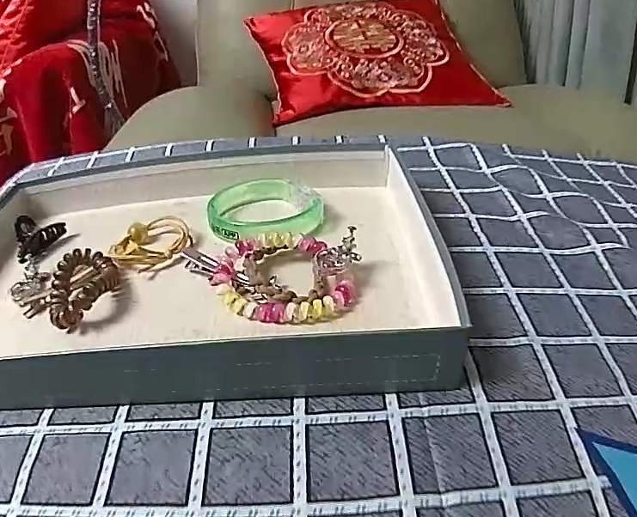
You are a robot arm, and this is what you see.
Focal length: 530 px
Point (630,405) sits 21.0 cm from the camera.
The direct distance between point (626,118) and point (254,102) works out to 68.6 cm.
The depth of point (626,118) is 84.8 cm.
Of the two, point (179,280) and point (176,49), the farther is point (176,49).
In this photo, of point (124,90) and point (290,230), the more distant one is point (124,90).
